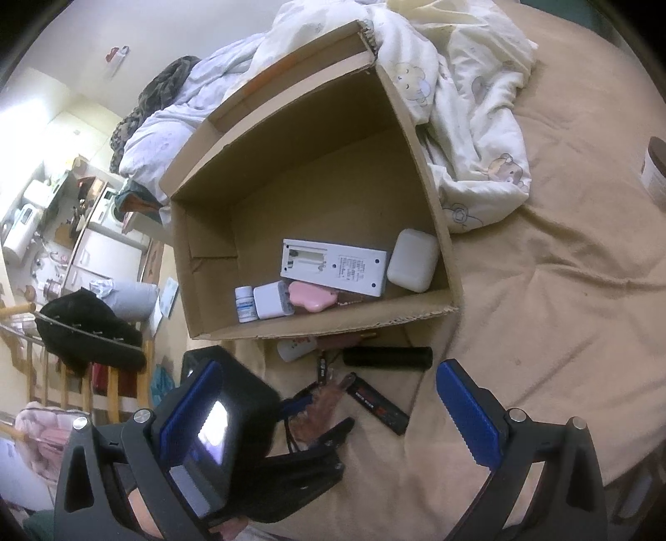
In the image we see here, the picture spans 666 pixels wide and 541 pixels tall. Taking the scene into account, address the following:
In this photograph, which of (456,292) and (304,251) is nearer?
(456,292)

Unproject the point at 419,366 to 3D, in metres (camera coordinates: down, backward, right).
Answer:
(0.068, -0.208, 0.077)

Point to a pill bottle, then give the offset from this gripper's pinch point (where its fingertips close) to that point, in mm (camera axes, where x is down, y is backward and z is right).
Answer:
(246, 303), offset (-17, -191, -112)

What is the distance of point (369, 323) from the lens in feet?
0.550

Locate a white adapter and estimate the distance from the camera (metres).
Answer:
(273, 300), 0.293 metres

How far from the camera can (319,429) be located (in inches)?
9.20

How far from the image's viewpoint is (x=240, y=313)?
32.6 centimetres

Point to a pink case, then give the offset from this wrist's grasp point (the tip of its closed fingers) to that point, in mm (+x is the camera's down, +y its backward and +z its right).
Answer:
(312, 298), offset (-27, -134, -20)

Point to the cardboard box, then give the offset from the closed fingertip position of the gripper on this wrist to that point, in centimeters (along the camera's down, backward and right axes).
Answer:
[333, 325], offset (-0.9, -6.1, 0.0)

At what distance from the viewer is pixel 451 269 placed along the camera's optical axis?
5.25 inches

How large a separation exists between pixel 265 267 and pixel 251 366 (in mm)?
130

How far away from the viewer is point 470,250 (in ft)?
0.704

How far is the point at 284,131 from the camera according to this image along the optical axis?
20.1cm

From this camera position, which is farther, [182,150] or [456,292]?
[182,150]

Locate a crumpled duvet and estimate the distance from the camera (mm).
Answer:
[465,124], 216 mm

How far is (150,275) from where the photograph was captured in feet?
6.482

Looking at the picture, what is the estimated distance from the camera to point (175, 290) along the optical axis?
1488 millimetres

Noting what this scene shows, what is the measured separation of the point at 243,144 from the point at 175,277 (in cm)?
170.2

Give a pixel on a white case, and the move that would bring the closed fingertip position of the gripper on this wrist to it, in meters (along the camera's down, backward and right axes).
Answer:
[411,259], offset (-0.062, -0.092, 0.071)

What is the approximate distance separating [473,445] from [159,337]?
6.322 ft

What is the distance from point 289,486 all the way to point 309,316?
160 mm

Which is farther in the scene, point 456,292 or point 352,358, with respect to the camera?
point 352,358

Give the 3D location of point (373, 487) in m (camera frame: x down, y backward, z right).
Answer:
(0.188, -0.186, 0.040)
